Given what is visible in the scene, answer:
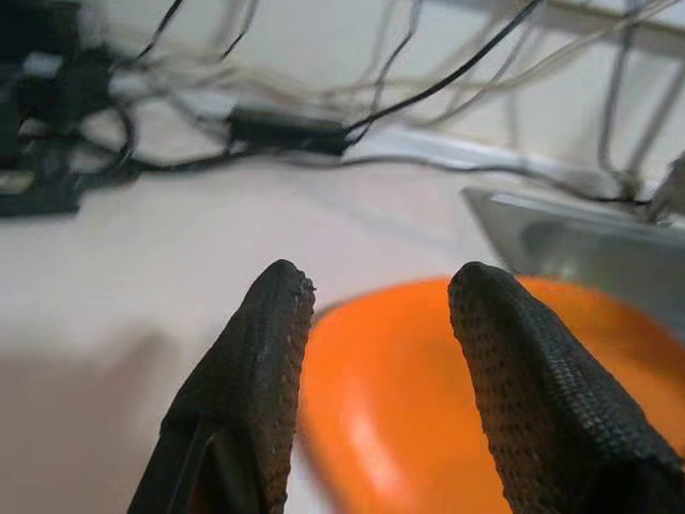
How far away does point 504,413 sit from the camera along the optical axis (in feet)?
0.238

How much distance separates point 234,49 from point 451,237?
31.7 centimetres

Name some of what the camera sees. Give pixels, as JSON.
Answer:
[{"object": "plate", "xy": [407, 397]}]

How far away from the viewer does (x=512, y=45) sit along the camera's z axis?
46.6 cm

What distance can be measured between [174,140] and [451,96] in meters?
0.312

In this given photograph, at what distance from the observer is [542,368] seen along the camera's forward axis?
0.210 feet

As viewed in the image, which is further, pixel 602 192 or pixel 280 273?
pixel 602 192

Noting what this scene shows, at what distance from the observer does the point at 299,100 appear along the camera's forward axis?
19.16 inches

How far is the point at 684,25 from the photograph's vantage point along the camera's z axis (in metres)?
0.437

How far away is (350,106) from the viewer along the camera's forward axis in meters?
0.488

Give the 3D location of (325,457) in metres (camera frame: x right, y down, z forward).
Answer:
(-0.008, 0.078, 0.172)

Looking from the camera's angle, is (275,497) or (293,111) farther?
(293,111)

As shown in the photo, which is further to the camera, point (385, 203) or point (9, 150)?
point (385, 203)

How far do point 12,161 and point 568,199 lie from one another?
0.556 metres

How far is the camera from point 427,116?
51.6 centimetres

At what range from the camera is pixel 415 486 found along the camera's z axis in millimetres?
170

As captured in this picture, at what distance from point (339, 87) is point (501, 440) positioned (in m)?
0.468

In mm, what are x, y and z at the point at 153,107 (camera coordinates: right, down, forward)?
(-212, -171, 474)
